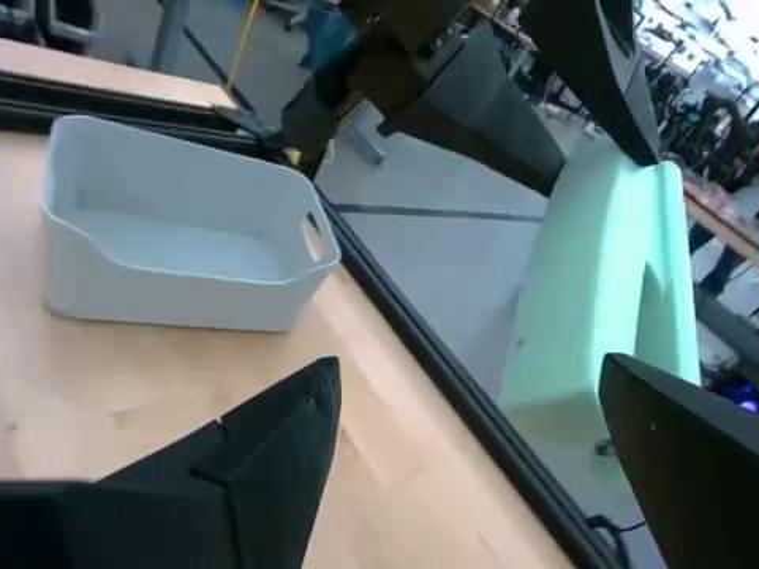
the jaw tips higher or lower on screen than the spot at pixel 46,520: higher
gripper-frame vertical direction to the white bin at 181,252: down
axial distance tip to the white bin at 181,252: 32 cm
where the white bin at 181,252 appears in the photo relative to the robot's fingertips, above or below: above
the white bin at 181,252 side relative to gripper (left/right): left
